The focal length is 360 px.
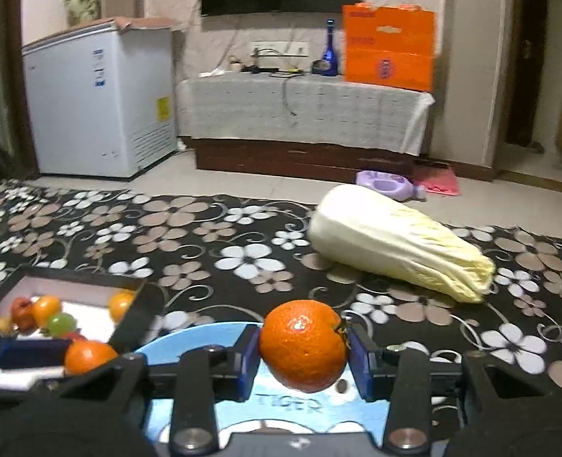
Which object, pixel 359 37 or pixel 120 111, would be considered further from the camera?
pixel 120 111

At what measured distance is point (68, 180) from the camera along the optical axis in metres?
1.947

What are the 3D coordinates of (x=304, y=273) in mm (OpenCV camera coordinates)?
(26, 49, 403)

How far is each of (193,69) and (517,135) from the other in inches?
106.88

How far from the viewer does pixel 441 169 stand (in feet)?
6.313

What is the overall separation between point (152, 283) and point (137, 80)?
1758mm

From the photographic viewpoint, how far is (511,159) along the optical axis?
2308 mm

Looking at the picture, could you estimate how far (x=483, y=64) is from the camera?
5.447 ft

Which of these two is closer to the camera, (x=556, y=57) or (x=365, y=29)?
(x=365, y=29)

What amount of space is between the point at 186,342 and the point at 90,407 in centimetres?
22.6

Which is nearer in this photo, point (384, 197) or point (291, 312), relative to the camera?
point (291, 312)

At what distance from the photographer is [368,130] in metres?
1.655

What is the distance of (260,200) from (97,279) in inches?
11.59

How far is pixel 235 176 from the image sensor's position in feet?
6.291

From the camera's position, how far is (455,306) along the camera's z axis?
343mm

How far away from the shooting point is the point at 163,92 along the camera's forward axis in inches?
80.48

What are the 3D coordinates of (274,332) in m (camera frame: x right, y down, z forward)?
(-0.003, 0.039, 0.133)

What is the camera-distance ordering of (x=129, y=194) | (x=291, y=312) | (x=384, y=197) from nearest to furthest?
(x=291, y=312), (x=384, y=197), (x=129, y=194)

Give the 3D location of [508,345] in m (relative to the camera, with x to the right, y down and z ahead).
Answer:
(0.215, 0.110, 0.286)

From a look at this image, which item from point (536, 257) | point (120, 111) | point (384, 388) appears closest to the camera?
point (384, 388)

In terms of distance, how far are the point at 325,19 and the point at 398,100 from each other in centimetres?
71.0

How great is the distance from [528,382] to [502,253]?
436mm

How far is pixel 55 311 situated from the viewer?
0.997 ft
